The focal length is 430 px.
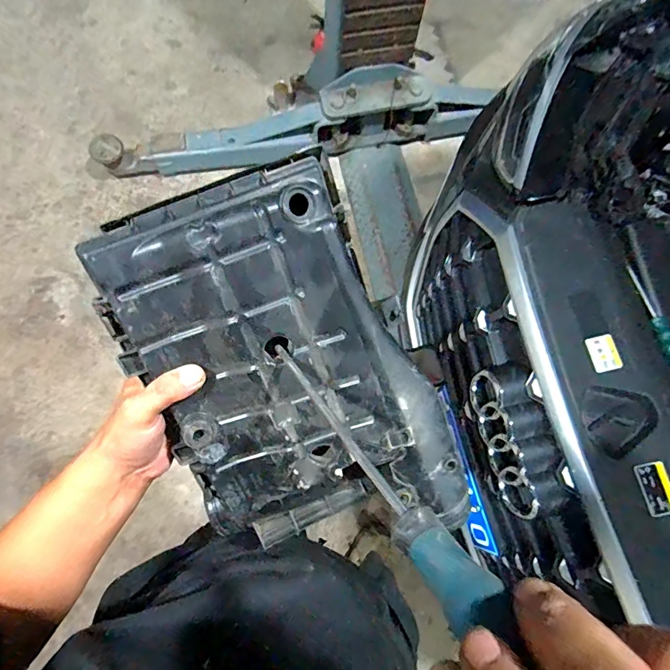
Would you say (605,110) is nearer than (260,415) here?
No

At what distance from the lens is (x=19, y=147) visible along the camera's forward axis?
1.86 m

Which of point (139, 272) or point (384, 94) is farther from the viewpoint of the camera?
point (384, 94)

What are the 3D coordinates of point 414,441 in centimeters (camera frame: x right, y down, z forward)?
(6.8, 9.2, 35.9)

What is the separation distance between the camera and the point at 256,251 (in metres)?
0.30

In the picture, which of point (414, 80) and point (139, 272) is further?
point (414, 80)

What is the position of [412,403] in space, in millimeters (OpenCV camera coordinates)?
(64, 58, 348)

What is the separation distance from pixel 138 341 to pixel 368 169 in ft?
5.38

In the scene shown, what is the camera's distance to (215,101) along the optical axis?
6.507 ft

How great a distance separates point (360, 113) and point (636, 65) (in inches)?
39.98

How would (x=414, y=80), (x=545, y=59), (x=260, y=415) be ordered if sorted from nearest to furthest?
1. (x=260, y=415)
2. (x=545, y=59)
3. (x=414, y=80)

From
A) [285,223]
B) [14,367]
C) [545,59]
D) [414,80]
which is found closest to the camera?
[285,223]

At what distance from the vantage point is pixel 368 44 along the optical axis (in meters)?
1.55

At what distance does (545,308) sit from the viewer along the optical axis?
2.603 ft

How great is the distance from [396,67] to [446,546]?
5.955ft

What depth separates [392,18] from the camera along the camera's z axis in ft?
4.92

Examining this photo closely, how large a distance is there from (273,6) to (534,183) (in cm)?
188.0

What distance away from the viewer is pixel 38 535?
1.088 ft

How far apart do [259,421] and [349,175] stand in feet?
5.29

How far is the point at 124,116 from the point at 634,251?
2.00 metres

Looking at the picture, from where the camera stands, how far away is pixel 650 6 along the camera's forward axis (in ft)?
2.95

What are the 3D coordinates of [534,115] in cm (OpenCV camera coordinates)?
(39.8, -43.1, 90.8)

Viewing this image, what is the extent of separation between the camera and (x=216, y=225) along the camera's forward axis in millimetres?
297
